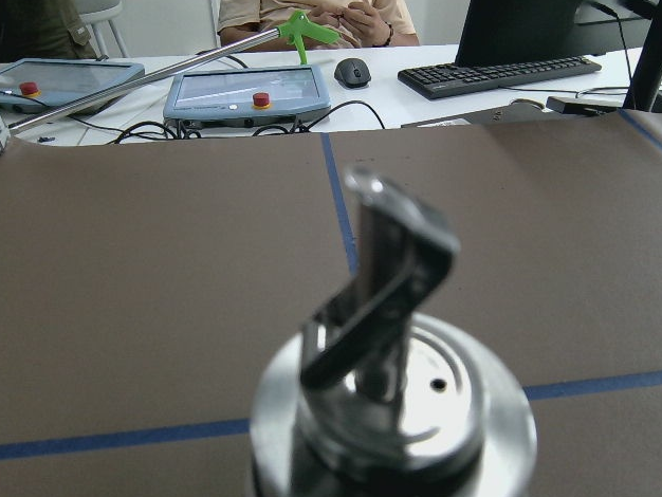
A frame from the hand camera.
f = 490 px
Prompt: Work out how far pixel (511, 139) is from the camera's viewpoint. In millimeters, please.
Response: Close to 606 millimeters.

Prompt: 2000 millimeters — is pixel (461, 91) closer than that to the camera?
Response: Yep.

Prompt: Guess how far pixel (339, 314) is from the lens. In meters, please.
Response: About 0.173 meters.

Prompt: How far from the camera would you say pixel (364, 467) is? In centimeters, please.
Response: Pixel (364, 467) sits about 16.1 centimeters away.

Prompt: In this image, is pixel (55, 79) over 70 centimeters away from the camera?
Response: Yep.

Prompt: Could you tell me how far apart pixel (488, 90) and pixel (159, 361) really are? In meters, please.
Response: Roughly 0.897 meters in a straight line.

